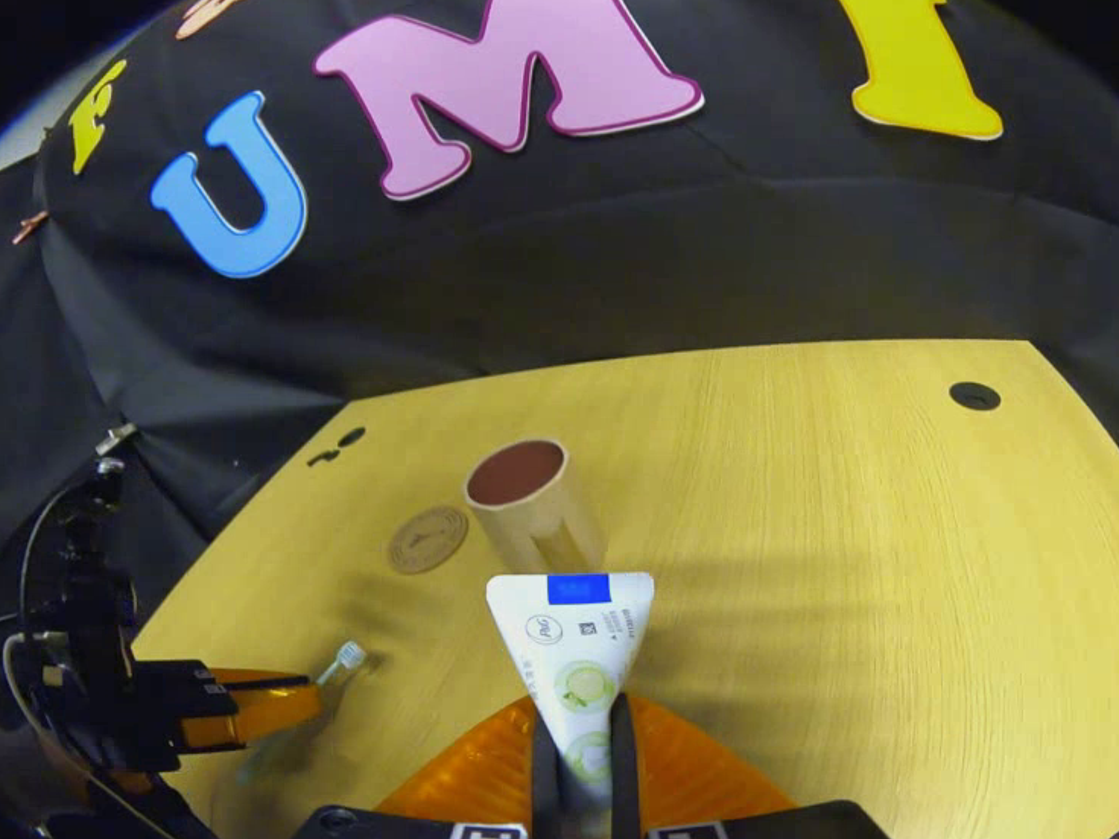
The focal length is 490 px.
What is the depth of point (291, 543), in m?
0.55
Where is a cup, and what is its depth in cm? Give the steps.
Position in the image: (538, 522)
Opposite edges: (489, 535), (580, 496)
Apparent size = √((580 - 489)² + (535 - 496)²) = 99 px
Actual size ≈ 6.7 cm
Depth = focal length · actual size / apparent size = 490 · 6.7 / 99 = 33.2 cm
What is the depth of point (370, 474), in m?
0.61
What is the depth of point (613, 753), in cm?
10.2
